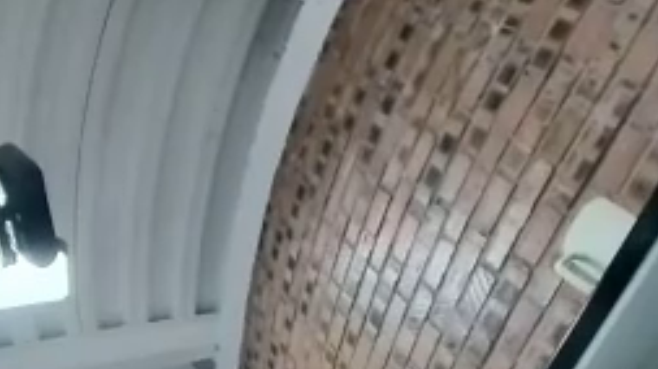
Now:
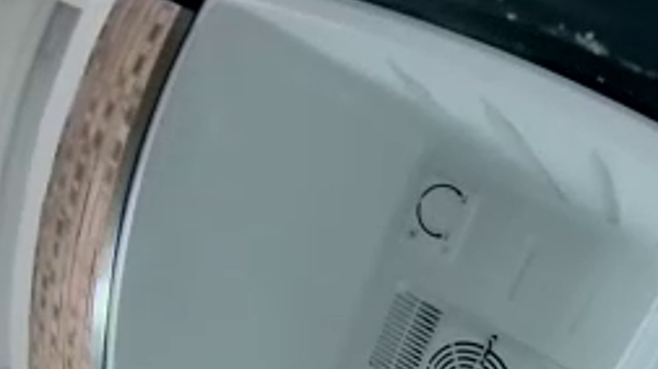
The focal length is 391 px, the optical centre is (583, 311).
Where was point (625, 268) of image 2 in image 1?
out of view
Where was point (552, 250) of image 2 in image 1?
out of view
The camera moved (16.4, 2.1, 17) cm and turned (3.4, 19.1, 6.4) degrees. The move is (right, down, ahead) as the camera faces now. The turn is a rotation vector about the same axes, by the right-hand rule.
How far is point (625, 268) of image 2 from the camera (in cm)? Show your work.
In image 1: out of view, so can't triangulate
Depth: about 31.1 cm
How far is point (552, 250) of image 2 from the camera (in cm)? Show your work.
In image 1: out of view, so can't triangulate
Depth: about 31.3 cm
